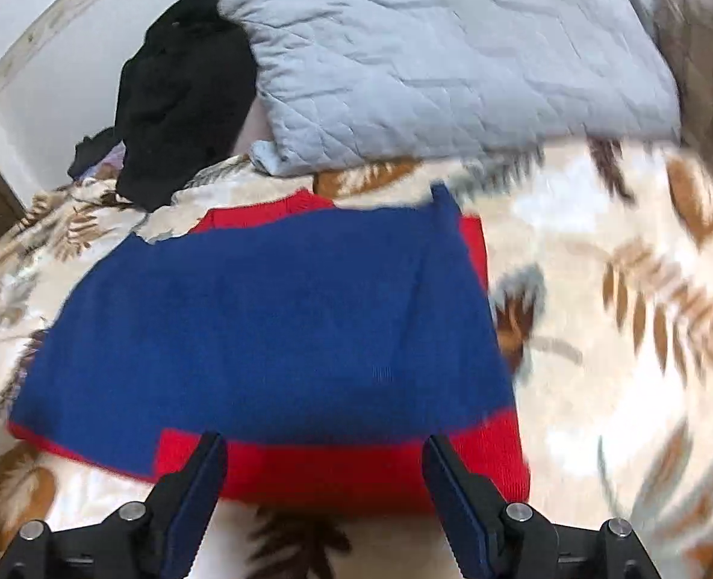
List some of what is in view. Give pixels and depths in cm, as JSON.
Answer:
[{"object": "grey quilted pillow", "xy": [447, 47], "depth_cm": 34.0}]

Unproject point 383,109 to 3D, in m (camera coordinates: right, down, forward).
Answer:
(0.031, -0.189, 0.354)

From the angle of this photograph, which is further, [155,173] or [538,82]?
[155,173]

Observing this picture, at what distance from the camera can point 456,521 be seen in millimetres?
77

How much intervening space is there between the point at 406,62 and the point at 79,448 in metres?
0.465

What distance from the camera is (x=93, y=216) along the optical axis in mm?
518

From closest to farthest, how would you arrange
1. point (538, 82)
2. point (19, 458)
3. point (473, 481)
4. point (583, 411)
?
point (473, 481) → point (583, 411) → point (19, 458) → point (538, 82)

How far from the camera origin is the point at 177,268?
0.305m

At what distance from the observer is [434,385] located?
0.186 meters

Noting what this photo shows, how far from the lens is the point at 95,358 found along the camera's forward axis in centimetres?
24.4

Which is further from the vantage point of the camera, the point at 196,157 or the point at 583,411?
the point at 196,157

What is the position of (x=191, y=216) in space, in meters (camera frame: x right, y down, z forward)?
(-0.203, -0.096, 0.424)

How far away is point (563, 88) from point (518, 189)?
0.152 meters

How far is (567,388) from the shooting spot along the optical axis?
0.192 m

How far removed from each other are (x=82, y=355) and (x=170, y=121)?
1.294ft

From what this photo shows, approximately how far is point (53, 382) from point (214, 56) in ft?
1.677

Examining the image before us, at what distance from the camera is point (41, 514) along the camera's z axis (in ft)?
0.553

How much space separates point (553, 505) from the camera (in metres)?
0.145
